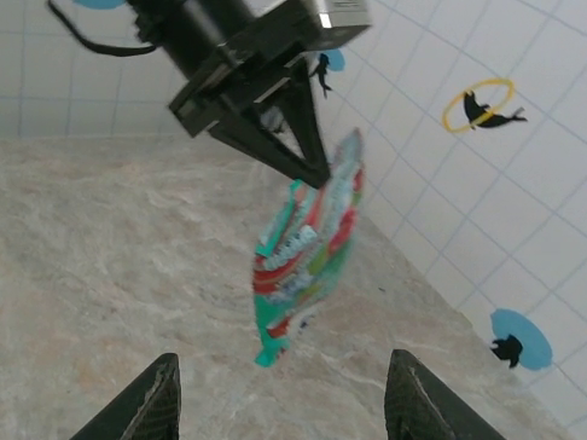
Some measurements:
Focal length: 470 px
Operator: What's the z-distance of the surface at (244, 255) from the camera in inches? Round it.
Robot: 24 inches from the camera.
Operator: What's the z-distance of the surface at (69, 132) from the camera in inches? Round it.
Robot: 28 inches from the camera.
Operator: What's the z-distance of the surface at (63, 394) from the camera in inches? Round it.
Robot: 16 inches from the camera.
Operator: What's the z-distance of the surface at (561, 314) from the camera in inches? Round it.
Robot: 24 inches from the camera.
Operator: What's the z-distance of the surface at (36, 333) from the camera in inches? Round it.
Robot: 17 inches from the camera.
